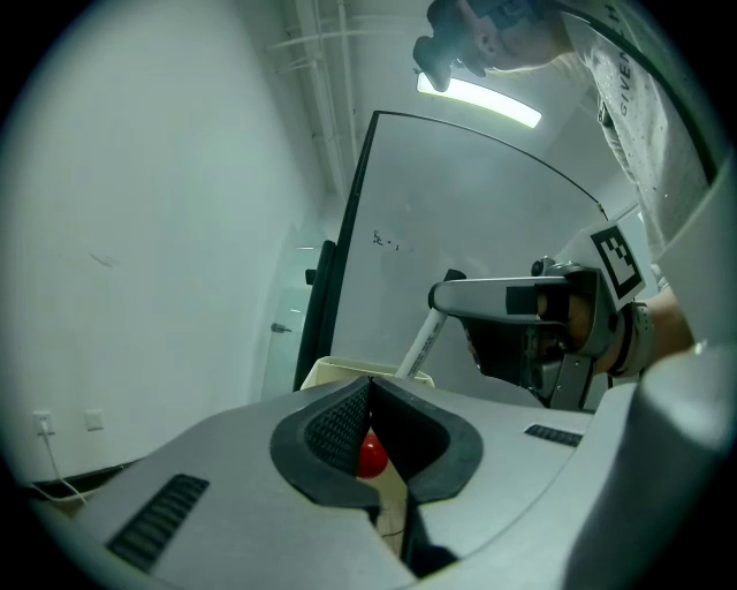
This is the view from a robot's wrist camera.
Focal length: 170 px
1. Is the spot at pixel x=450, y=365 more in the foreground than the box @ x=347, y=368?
No.
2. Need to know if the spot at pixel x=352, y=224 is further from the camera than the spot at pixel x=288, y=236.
No.
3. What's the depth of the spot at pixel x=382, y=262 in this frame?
Its depth is about 26.3 centimetres.
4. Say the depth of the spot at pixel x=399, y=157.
Maybe 34.7 centimetres.
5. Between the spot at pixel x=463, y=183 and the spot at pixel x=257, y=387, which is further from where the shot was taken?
The spot at pixel x=257, y=387, I'd say.
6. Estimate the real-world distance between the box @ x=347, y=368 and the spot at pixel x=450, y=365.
Somewhere around 15.2 centimetres.
